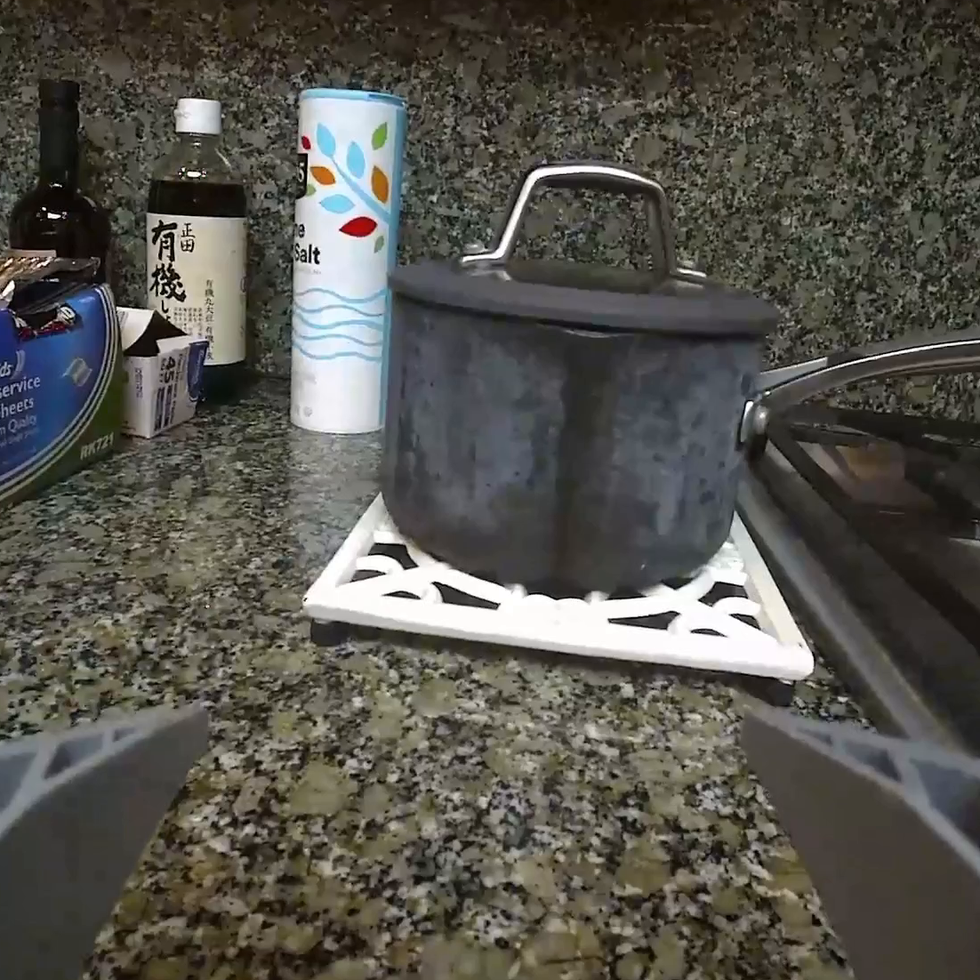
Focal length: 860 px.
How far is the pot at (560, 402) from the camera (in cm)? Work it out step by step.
True size ~ 13.3 cm
Edge pixels: (390, 336), (746, 416)
Size in pixels = sqrt((746 - 390)**2 + (416 - 336)**2) = 365 px
Depth = focal length * true size / size in pixels = 860 * 13.3 / 365 = 31.3 cm
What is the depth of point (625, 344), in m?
0.277
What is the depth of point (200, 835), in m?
0.208
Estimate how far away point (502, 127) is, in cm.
63.4
